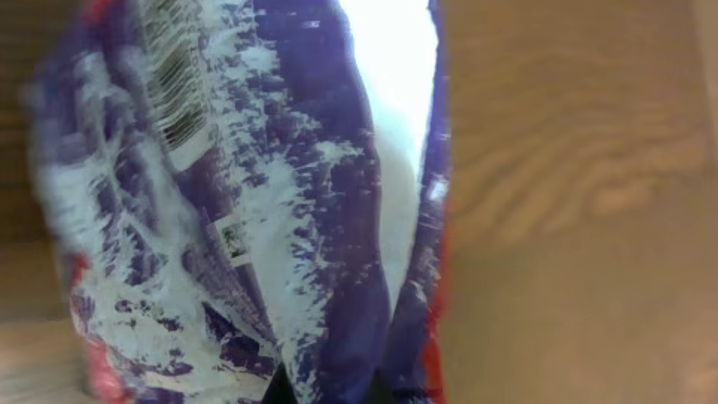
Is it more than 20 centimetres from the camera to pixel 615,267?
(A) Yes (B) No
(A)
